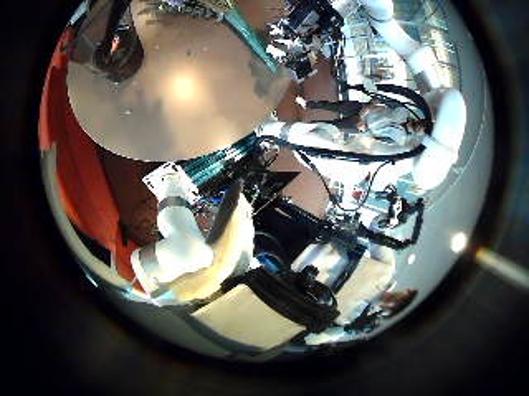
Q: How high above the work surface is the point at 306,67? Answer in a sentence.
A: Its height is 19.7 cm.
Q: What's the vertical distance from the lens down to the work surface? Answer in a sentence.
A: The camera is at 36.6 cm.
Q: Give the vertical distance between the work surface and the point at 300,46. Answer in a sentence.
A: It's 17.6 cm up.
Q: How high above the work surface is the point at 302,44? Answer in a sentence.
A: Its height is 18.0 cm.
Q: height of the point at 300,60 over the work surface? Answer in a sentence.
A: It's 18.8 cm up.
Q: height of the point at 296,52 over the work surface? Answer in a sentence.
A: Its height is 17.1 cm.
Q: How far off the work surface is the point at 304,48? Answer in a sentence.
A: It's 18.5 cm up.
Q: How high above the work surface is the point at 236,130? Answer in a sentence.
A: Its height is 0.0 cm.
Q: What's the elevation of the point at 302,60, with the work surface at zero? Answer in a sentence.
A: Its height is 19.2 cm.
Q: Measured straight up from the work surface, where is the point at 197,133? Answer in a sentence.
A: Its height is 0.0 cm.
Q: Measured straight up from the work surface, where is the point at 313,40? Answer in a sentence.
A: Its height is 20.3 cm.
